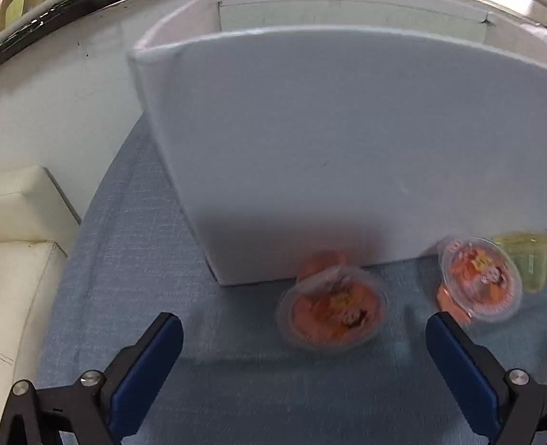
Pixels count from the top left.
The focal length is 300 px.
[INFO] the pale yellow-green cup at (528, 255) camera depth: 0.114 m
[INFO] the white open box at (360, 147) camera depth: 0.090 m
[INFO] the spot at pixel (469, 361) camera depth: 0.068 m
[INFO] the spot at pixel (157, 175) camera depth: 0.216 m
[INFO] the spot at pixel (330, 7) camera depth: 0.208 m
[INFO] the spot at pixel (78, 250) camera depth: 0.176 m
